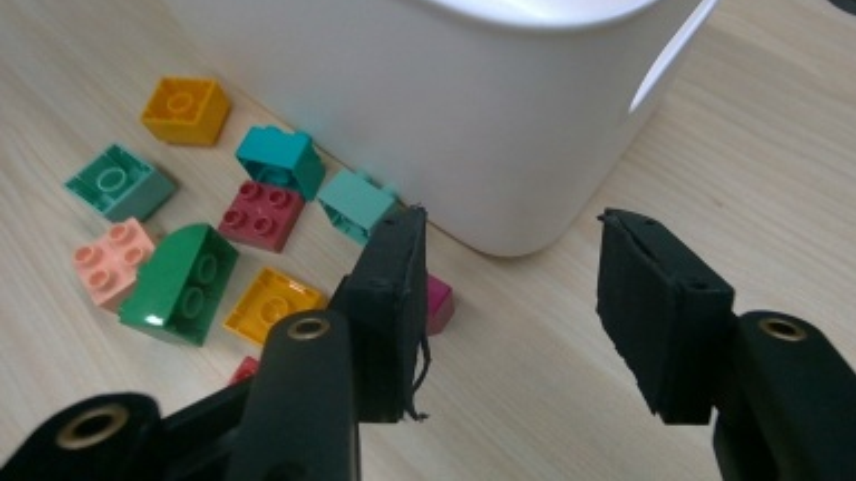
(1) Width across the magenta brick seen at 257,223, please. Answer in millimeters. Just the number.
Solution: 33
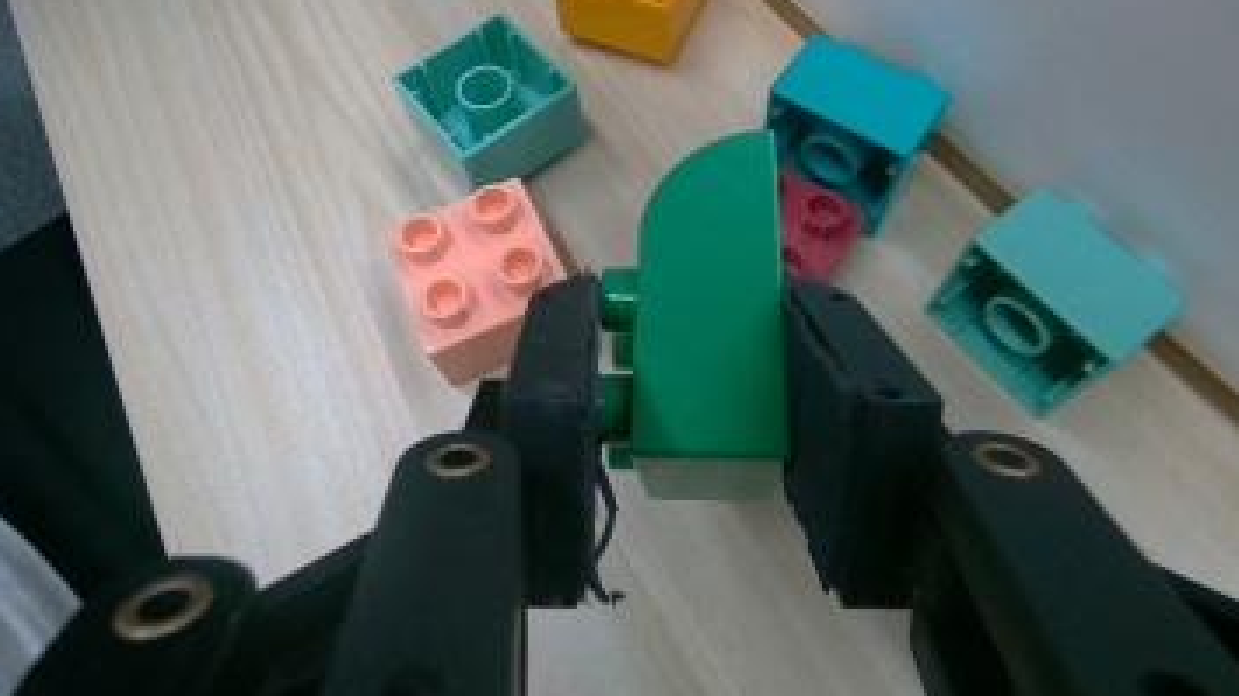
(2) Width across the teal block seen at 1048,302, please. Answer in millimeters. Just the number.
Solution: 30
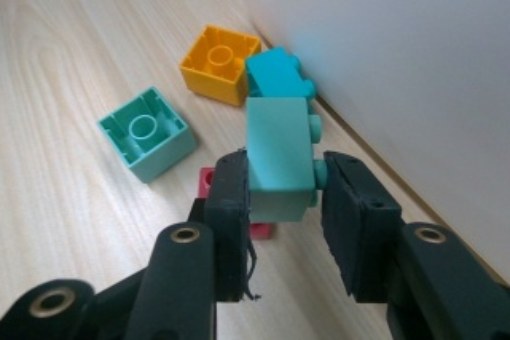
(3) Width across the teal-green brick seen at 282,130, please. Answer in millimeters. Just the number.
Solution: 16
